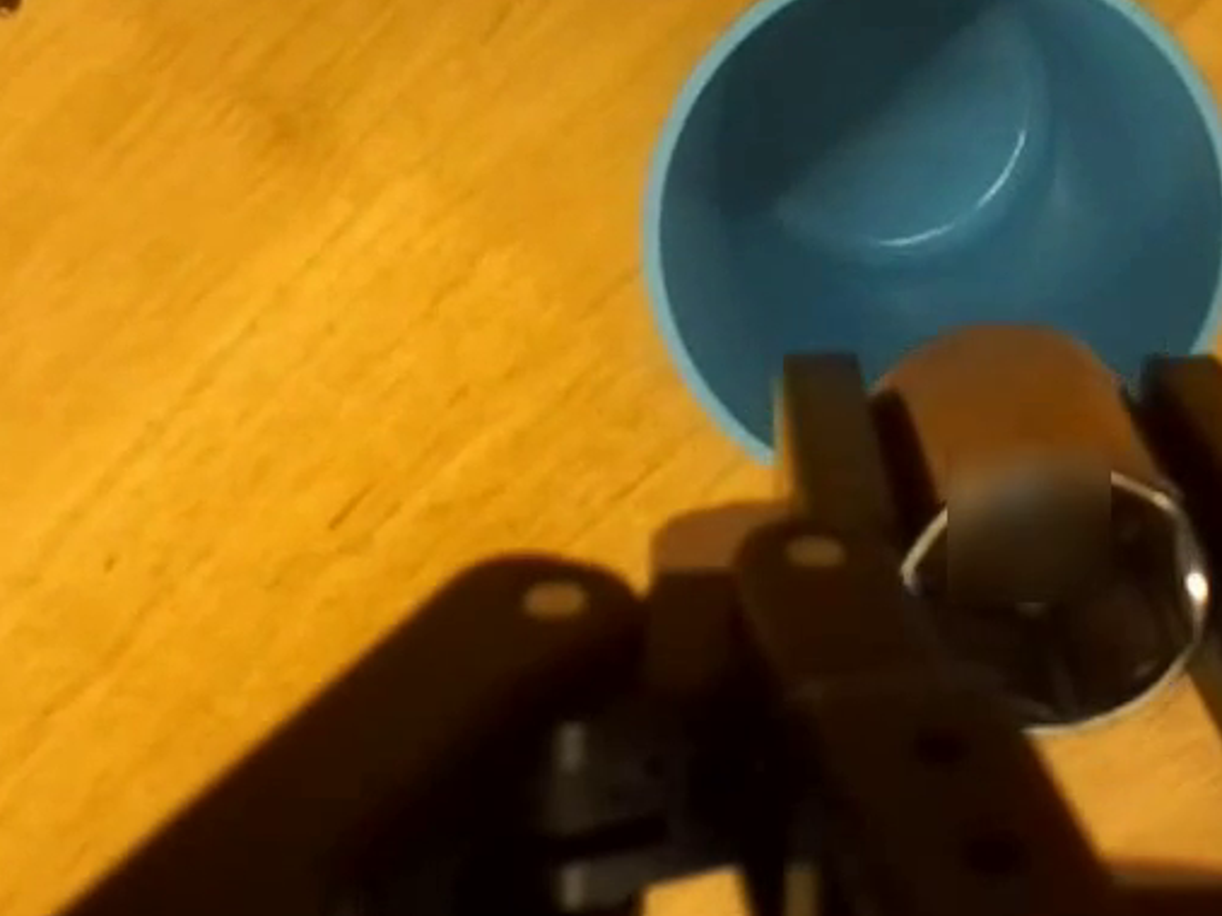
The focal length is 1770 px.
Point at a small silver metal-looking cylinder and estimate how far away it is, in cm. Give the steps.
Pixel: (1054, 570)
Endpoints: (937, 337), (1126, 706)
Apparent span = sqrt((1126 - 937)^2 + (706 - 337)^2) = 415 px
Physical span ≈ 3.8 cm
Distance = focal length * physical span / apparent span = 1770 * 3.8 / 415 = 16.2 cm
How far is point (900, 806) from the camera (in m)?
0.091
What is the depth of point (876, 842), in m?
0.089
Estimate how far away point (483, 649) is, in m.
0.113
